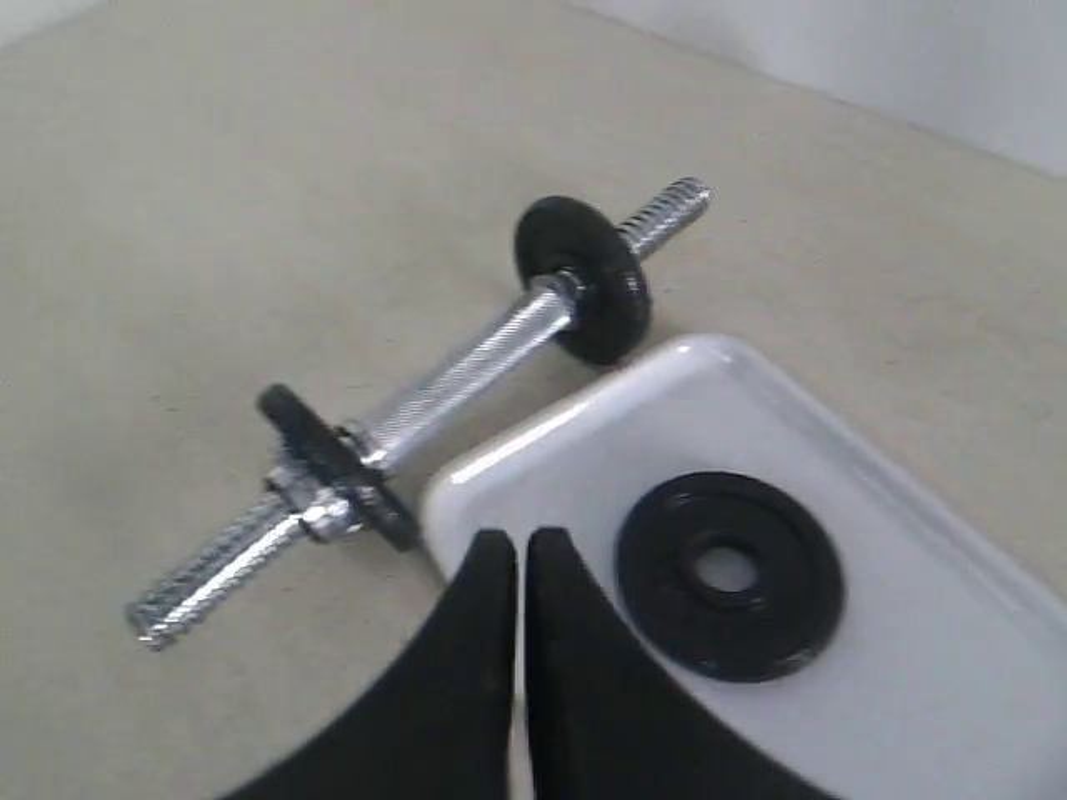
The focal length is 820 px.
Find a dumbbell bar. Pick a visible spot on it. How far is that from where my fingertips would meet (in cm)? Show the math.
Where the fingertips would meet: pixel (527, 584), depth ≈ 12.0 cm
Dumbbell bar: pixel (587, 300), depth ≈ 41.2 cm
Ahead = object depth − fingertip depth = 41.2 − 12.0 = 29.2 cm
Right of the fingertips ≈ 2.9 cm
Down from the fingertips ≈ -6.5 cm
Straight-line distance = √(ahead² + right² + down²) = √(29.2² + 2.9² + (-6.5)²) = 30.1 cm
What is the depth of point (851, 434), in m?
0.39
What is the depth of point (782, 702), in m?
0.32
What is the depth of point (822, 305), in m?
0.47
